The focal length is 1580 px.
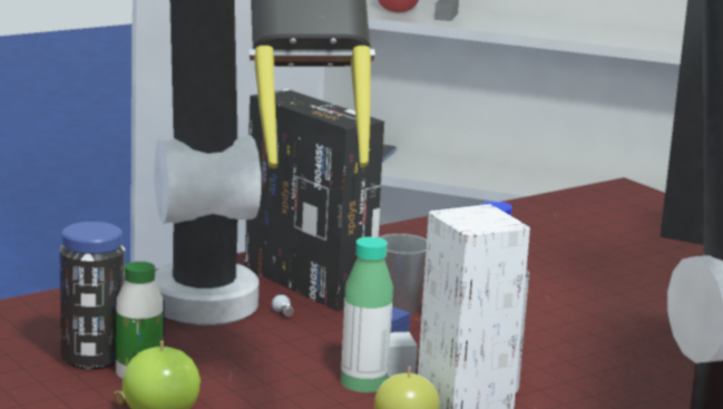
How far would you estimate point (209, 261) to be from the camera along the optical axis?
173.3 cm

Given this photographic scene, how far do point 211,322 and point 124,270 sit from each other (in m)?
0.159

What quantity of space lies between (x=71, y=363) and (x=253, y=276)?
0.855ft

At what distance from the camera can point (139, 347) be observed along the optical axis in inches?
62.15

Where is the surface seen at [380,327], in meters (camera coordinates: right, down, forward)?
(0.019, 0.122, 1.574)

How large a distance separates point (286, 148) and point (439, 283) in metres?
0.375

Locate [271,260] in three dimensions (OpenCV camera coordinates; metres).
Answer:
(-0.106, 0.066, 1.864)

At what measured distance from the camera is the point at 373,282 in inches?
61.42

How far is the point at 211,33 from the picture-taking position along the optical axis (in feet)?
5.549

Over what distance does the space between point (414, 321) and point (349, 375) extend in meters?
0.200

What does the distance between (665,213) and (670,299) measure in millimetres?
402

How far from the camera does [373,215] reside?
1.790 meters

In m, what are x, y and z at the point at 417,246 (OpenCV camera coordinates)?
(0.064, 0.049, 1.811)

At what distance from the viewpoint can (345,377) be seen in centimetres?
159.8

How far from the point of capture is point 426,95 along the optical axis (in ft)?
9.594

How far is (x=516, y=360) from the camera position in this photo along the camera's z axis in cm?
151.2

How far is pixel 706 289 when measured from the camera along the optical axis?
136.3 centimetres
